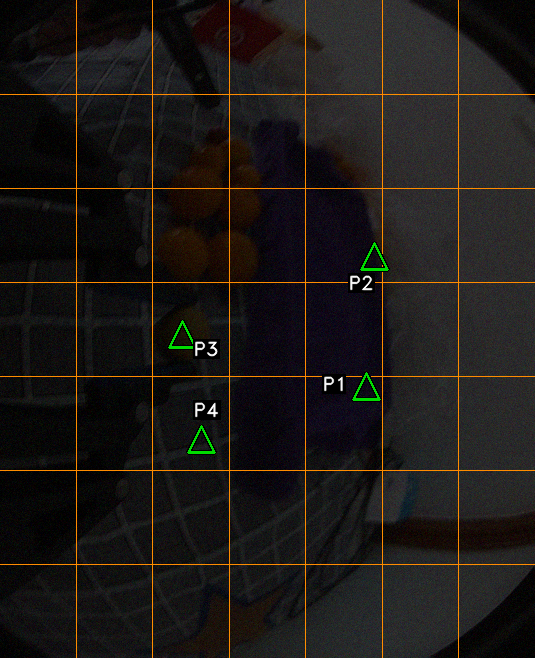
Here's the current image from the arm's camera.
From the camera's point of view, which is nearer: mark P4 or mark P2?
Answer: Mark P4.
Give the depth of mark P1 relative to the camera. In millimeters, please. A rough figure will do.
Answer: 294 millimetres.
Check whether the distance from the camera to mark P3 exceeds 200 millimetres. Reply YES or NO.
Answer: NO.
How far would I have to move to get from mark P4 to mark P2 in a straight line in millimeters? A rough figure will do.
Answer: 331 millimetres.
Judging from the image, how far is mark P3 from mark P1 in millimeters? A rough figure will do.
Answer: 264 millimetres.
